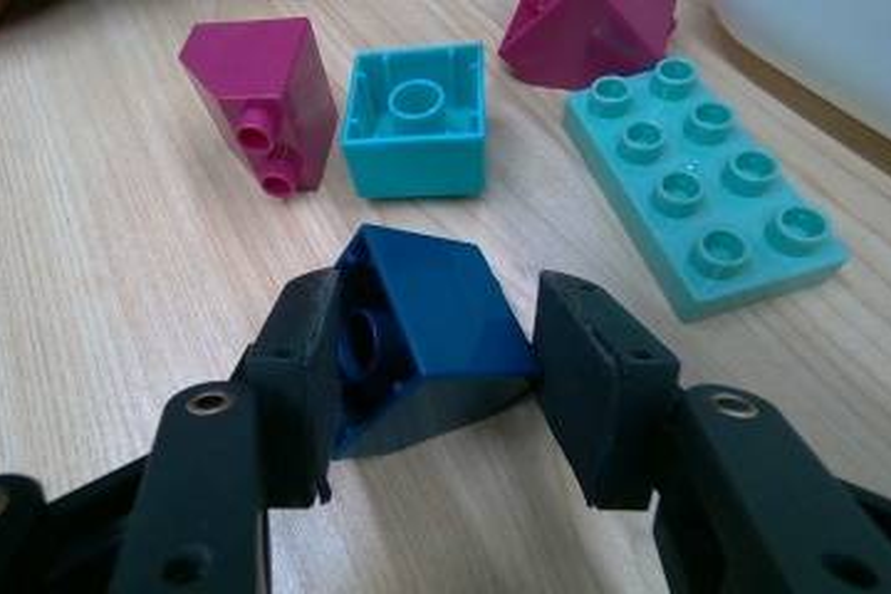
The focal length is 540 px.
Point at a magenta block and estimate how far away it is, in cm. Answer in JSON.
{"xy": [575, 40], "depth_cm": 13.6}
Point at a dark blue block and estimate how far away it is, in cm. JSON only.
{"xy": [436, 355], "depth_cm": 8.0}
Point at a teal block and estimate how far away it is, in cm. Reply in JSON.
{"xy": [736, 241], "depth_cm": 10.4}
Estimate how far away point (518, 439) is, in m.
0.10
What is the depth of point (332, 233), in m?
0.14
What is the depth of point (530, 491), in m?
0.10
